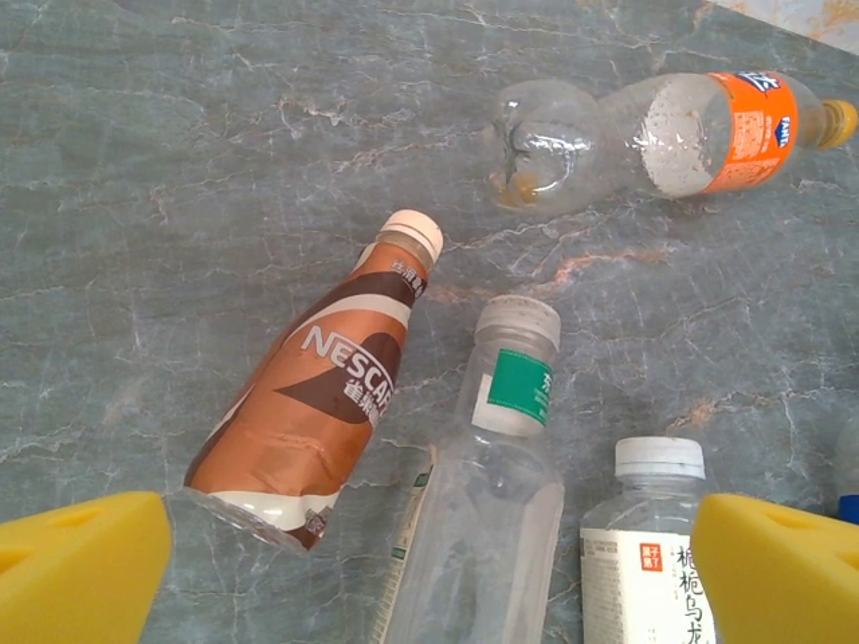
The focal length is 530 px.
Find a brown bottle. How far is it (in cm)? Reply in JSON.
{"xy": [304, 416], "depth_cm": 19.4}
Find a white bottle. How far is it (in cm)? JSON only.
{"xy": [644, 557], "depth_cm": 22.3}
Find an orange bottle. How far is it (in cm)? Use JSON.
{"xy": [673, 128], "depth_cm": 28.4}
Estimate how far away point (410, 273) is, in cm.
25.0
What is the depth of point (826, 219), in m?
0.375
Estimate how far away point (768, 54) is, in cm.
41.8
